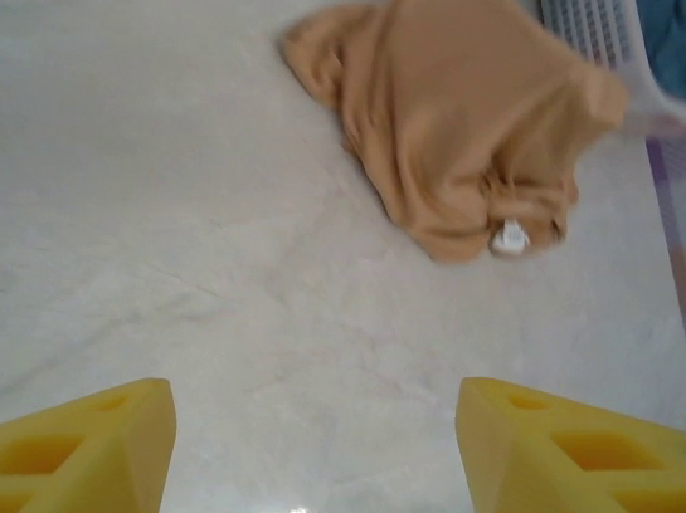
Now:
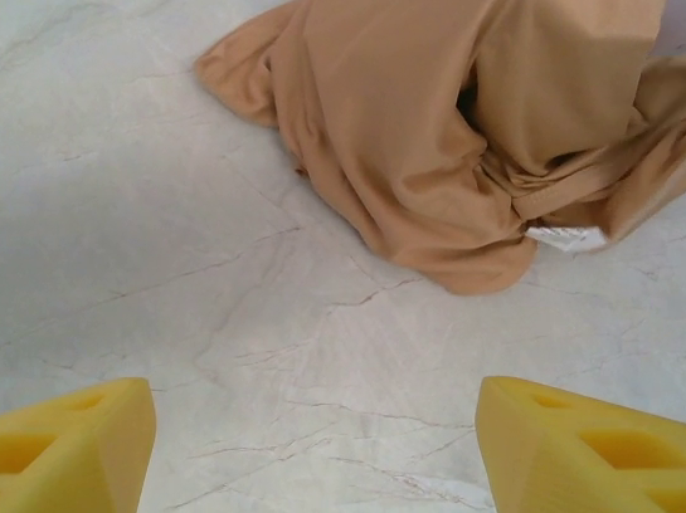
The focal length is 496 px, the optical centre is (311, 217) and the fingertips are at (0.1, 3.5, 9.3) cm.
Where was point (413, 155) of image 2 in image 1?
[464, 163]
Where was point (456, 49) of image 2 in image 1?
[520, 103]
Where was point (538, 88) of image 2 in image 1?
[543, 137]
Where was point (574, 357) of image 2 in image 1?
[495, 315]
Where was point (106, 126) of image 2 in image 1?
[204, 72]
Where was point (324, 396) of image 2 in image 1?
[350, 321]
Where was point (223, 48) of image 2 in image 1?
[304, 31]
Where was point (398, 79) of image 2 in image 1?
[470, 110]
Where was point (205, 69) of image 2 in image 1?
[290, 46]
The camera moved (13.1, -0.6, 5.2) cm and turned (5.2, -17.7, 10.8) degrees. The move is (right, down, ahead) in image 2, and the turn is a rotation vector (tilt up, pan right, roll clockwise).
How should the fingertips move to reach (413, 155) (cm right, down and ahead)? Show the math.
In image 1: (464, 163)
Lens distortion: small
With the camera's turn undone = (464, 163) rotated by (-5.2, 17.7, -10.8) degrees = (641, 156)
Shift in x = 641 - 413 = 228 px
Pixels from centre = 641 - 311 = 330 px
Depth = (focal length * move right - pixels from centre * move ahead) / shift = (496 * 13.1 - 330 * 5.2) / 228 = (6497.6 - 1716) / 228 = 4781.6 / 228 = 21.0 cm
Right of the camera = (x - centre x) * depth / focal length = (413 - 311) * 21.0 / 496 = 4.3 cm
Down from the camera = (y - centre y) * depth / focal length = (155 - 217) * 21.0 / 496 = -2.6 cm
Offset = (right, down, depth) - fingertips = (4.3, -2.6, 21.0) - (0.1, 3.5, 9.3) = (4.2, -6.1, 11.7) cm
Between the fingers? no
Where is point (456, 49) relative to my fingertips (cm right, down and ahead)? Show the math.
In image 1: (520, 103)
Lens distortion: small
With the camera's turn undone = (520, 103) rotated by (-5.2, 17.7, -10.8) degrees = (698, 72)
Shift in x = 698 - 456 = 242 px
Pixels from centre = 698 - 311 = 387 px
Depth = (focal length * move right - pixels from centre * move ahead) / shift = (496 * 13.1 - 387 * 5.2) / 242 = (6497.6 - 2012.4) / 242 = 4485.2 / 242 = 18.5 cm
Right of the camera = (x - centre x) * depth / focal length = (456 - 311) * 18.5 / 496 = 5.4 cm
Down from the camera = (y - centre y) * depth / focal length = (49 - 217) * 18.5 / 496 = -6.3 cm
Offset = (right, down, depth) - fingertips = (5.4, -6.3, 18.5) - (0.1, 3.5, 9.3) = (5.3, -9.8, 9.2) cm
Between the fingers? no
